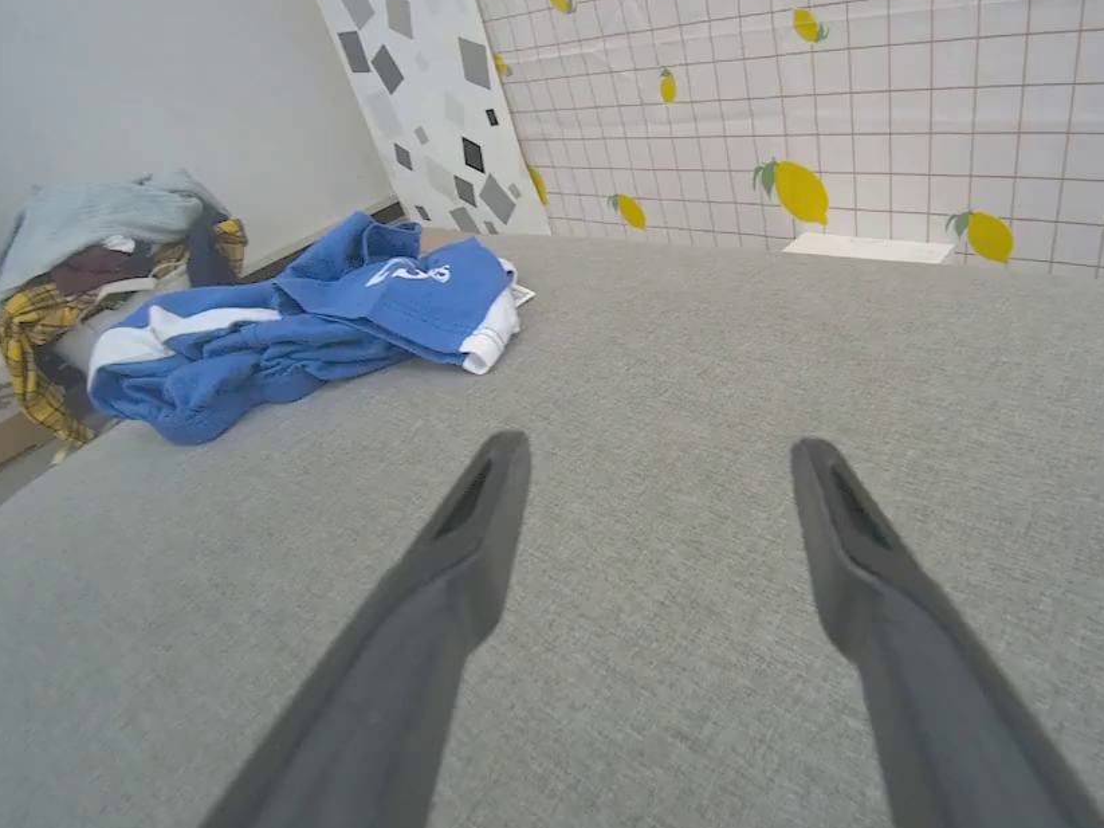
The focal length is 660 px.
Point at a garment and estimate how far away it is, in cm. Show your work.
Pixel: (222, 348)
Endpoints: (89, 374), (509, 271)
Apparent span = √((509 - 89)² + (374 - 271)²) = 432 px
Actual span ≈ 25.4 cm
Depth = focal length · actual span / apparent span = 660 · 25.4 / 432 = 38.8 cm
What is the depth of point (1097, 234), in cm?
73.4
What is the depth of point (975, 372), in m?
0.27
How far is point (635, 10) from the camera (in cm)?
93.8
